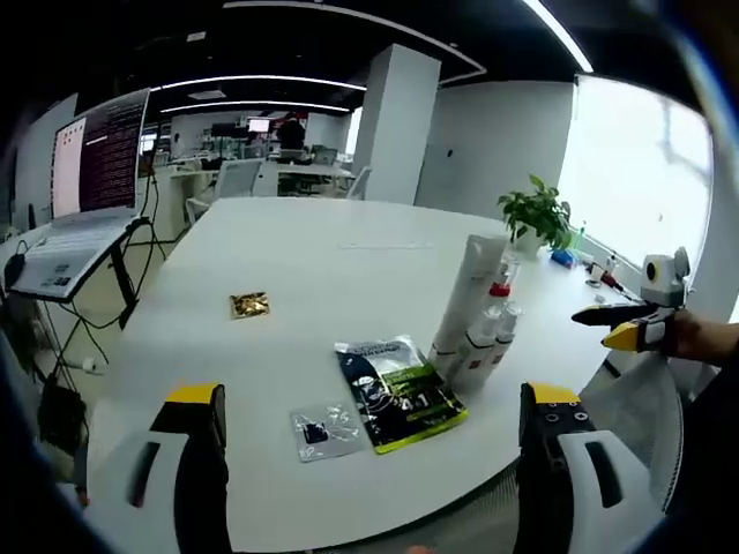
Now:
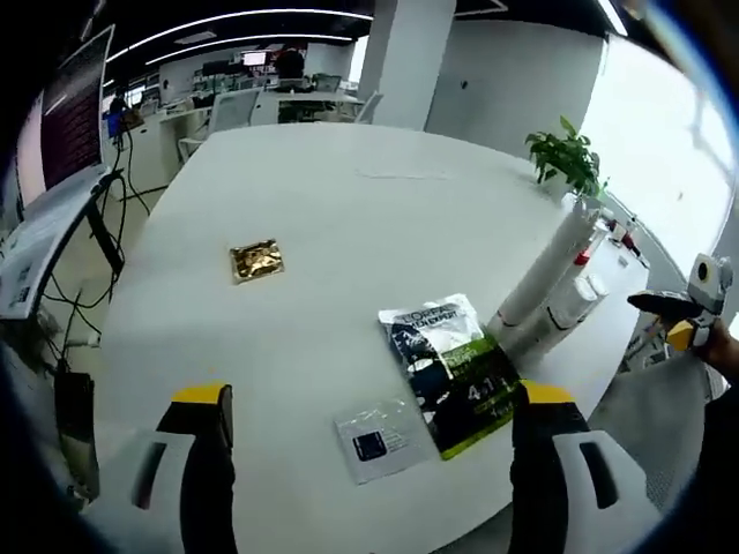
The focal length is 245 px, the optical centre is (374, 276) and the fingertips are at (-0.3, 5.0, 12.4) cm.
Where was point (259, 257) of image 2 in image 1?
[252, 302]
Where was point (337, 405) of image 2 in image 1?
[296, 403]
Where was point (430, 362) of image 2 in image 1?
[371, 380]
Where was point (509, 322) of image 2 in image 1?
[442, 351]
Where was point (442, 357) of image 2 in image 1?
[382, 377]
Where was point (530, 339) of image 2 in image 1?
[458, 362]
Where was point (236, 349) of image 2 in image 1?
[227, 362]
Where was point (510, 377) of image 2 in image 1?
[446, 396]
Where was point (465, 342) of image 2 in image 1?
[405, 367]
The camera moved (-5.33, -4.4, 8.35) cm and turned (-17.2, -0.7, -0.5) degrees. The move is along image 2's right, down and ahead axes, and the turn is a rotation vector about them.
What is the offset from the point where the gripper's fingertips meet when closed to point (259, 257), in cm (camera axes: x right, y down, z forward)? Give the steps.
In image 1: (252, 302)
Lens distortion: too large to triangulate
Depth ≈ 28.0 cm
Right of the camera ≈ -14.2 cm
Down from the camera ≈ -2.5 cm
From the fingertips = (right, down, depth) - fingertips = (-14.2, -2.5, 28.0) - (-0.3, 5.0, 12.4) = (-13.9, -7.5, 15.6) cm
Is that point where the fingertips would close? no
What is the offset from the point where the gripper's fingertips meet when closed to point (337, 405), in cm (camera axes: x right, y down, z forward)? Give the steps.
In image 1: (296, 403)
Lens distortion: too large to triangulate
Depth ≈ 18.2 cm
Right of the camera ≈ -3.0 cm
Down from the camera ≈ 10.7 cm
From the fingertips = (right, down, depth) - fingertips = (-3.0, 10.7, 18.2) - (-0.3, 5.0, 12.4) = (-2.7, 5.7, 5.8) cm
Is that point where the fingertips would close? no
